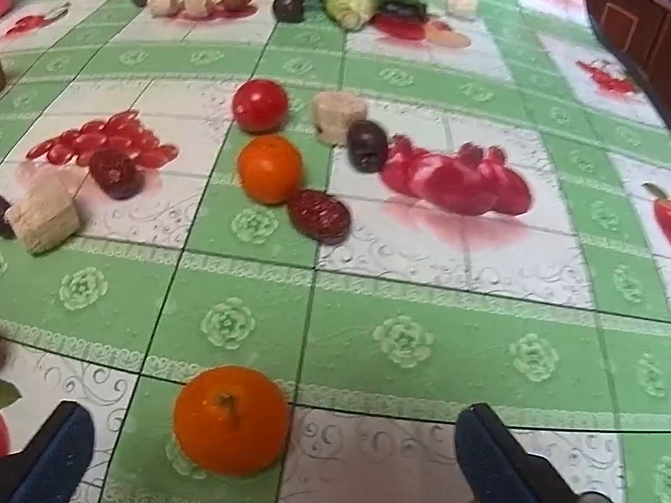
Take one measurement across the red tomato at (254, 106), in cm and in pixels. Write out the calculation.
True span ≈ 3.0 cm
Edge pixels: (231, 106), (288, 106)
Span in pixels = 288 - 231 = 57 px
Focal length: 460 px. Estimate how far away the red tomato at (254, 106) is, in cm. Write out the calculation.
Depth = focal length · true span / span in pixels = 460 · 3.0 / 57 = 24.2 cm
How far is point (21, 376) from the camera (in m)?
0.161
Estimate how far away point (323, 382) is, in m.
0.162
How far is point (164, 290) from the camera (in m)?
0.187
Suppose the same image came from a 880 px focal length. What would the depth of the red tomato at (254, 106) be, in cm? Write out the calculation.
Depth = focal length · true span / span in pixels = 880 · 3.0 / 57 = 46.3 cm
